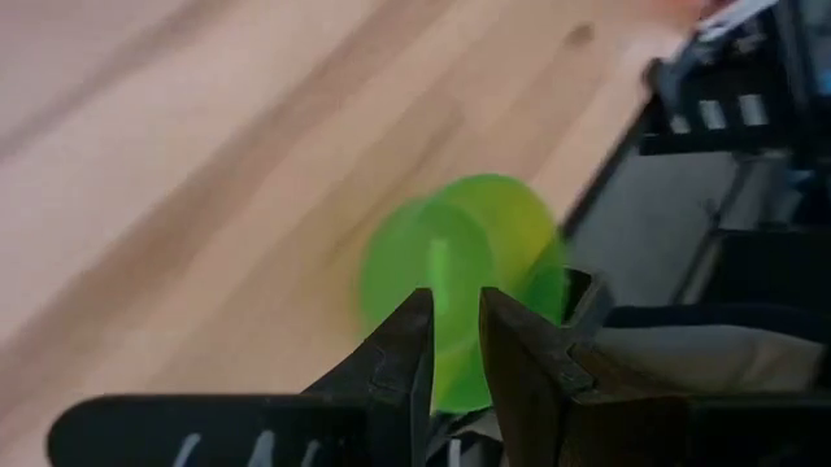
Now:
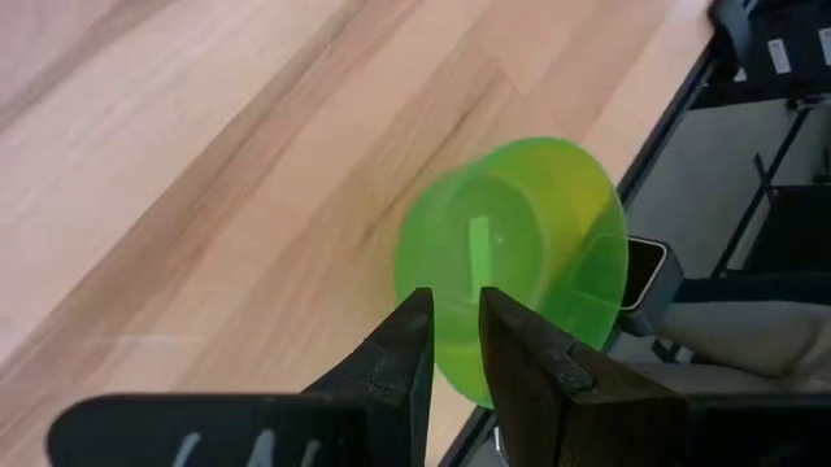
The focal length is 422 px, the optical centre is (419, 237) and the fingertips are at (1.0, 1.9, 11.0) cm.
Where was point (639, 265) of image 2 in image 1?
[576, 291]
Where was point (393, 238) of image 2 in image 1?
[360, 255]
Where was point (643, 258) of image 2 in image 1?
[580, 285]
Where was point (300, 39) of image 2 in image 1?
[290, 77]
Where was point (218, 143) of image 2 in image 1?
[213, 162]
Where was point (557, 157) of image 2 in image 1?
[508, 193]
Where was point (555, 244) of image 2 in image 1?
[505, 269]
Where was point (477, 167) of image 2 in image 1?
[438, 197]
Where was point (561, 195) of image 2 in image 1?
[510, 225]
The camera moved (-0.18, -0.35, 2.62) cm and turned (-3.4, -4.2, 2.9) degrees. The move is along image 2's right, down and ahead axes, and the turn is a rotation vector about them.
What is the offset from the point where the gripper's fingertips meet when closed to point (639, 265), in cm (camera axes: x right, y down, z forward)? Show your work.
Match in image 1: (576, 291)
Lens distortion: small
With the camera's turn undone = (576, 291) rotated by (3.4, 4.2, -2.9) degrees = (613, 258)
Disparity in x = 613 - 639 = -26 px
Pixels from centre = 613 - 419 = 194 px
Depth = (focal length · move right - pixels from centre · move ahead) / disparity = (422 · (-0.18) - 194 · 2.62) / (-26) = (-75.96 - 508.28) / (-26) = -584.24 / (-26) = 22.5 cm
Right of the camera ≈ 11.9 cm
Down from the camera ≈ 1.5 cm
Offset = (right, down, depth) - fingertips = (11.9, 1.5, 22.5) - (1.0, 1.9, 11.0) = (10.9, -0.4, 11.5) cm
If I closed now, would that point be between the fingertips? no
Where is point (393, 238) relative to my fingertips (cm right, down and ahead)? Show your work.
Match in image 1: (360, 255)
Lens distortion: small
With the camera's turn undone = (360, 255) rotated by (3.4, 4.2, -2.9) degrees = (392, 232)
Disparity in y = 232 - 238 = -6 px, too small to triangulate
Depth by eye ≈ 19.6 cm
Right of the camera = (x - centre x) · depth / focal length = (393 - 419) · 19.6 / 422 = -1.2 cm
Down from the camera = (y - centre y) · depth / focal length = (238 - 237) · 19.6 / 422 = 0.0 cm
Offset = (right, down, depth) - fingertips = (-1.2, 0.0, 19.6) - (1.0, 1.9, 11.0) = (-2.2, -1.9, 8.6) cm
If I closed now, would that point be between the fingertips? no
